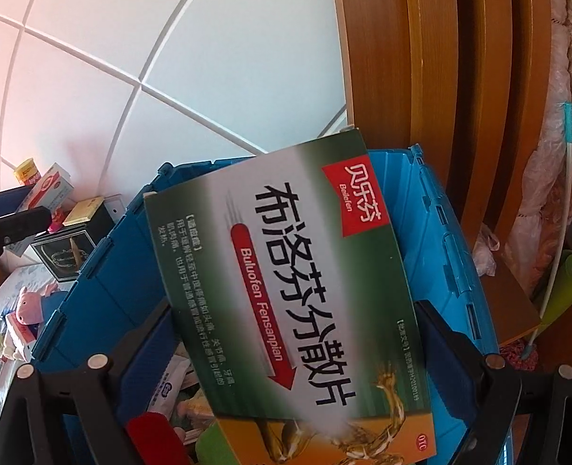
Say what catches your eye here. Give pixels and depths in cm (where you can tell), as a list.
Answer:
- black bag (68,252): 64.8 cm
- mop (568,183)
- pig toy (32,297)

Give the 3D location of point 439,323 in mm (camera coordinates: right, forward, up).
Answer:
(53, 88, -32)

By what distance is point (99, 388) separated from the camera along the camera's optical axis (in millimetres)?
58

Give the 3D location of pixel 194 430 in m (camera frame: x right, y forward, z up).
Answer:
(-0.107, 0.269, -0.231)

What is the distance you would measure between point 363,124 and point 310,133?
0.157m

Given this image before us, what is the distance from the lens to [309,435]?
9.3 centimetres

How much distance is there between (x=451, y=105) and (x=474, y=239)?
1.344ft

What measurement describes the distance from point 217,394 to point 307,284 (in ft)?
0.183

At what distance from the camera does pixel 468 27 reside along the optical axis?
1.195 ft

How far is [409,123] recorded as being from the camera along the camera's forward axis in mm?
509

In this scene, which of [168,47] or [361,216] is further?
[168,47]

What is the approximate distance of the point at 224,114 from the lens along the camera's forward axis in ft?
1.941

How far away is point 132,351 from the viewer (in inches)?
2.96

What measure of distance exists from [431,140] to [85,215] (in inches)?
32.40

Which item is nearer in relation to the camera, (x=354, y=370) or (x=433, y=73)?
(x=354, y=370)

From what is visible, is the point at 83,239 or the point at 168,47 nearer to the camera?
the point at 168,47

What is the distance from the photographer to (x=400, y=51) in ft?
1.366

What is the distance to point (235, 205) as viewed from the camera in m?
0.100
